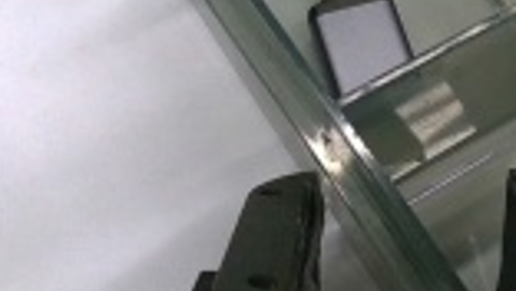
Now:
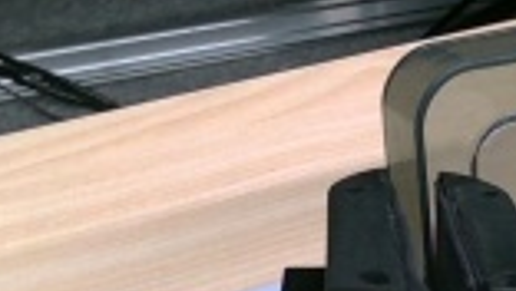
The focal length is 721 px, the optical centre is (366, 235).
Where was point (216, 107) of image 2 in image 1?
out of view
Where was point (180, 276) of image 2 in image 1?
out of view
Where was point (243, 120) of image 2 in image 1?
out of view
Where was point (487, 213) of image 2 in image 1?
on the gripper
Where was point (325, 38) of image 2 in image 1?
out of view
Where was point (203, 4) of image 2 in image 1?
out of view
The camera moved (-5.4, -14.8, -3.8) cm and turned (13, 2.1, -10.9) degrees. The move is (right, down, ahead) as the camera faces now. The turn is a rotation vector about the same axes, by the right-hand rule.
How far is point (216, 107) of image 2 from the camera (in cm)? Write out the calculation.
In image 1: out of view, so can't triangulate
Estimated depth ≈ 28.5 cm
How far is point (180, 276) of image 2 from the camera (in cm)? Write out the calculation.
In image 1: out of view, so can't triangulate
Estimated depth ≈ 24.6 cm
